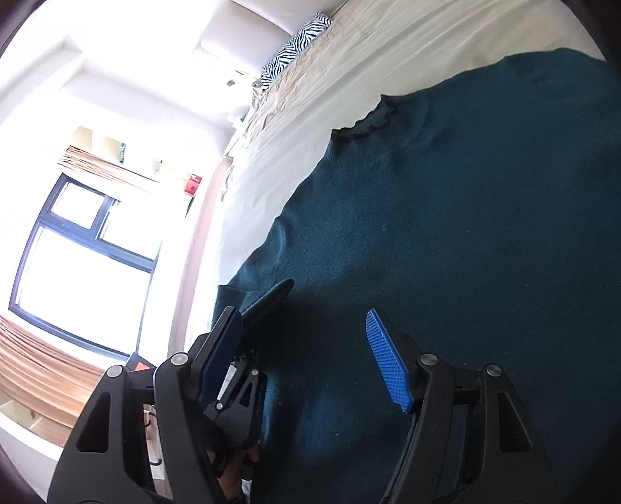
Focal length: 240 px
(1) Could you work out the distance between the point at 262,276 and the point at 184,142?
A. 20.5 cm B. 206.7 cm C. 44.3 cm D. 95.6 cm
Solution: B
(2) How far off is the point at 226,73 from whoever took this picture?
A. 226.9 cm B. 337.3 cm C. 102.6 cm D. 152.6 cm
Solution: D
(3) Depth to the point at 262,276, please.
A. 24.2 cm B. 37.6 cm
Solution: B
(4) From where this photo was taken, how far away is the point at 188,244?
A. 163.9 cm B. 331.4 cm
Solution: A
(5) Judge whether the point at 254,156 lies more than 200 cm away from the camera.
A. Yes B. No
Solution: B
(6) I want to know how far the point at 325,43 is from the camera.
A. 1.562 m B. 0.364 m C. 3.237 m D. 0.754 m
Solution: D
